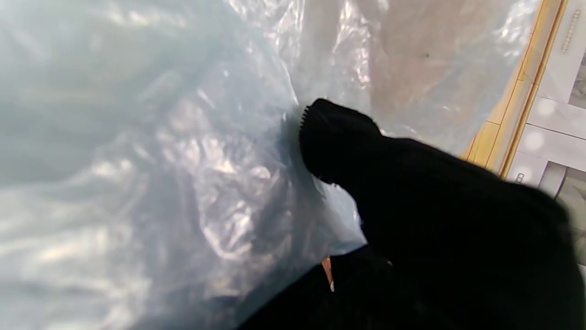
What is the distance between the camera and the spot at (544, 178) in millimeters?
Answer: 360mm
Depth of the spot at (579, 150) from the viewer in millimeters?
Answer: 350mm
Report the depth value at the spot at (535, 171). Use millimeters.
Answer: 363mm
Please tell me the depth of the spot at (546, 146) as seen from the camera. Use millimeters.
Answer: 360mm
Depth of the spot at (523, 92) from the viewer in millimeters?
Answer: 378mm
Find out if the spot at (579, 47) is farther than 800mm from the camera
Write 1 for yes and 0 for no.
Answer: 0
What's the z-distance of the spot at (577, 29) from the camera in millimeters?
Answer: 371mm
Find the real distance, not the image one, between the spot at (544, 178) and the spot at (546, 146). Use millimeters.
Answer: 46mm
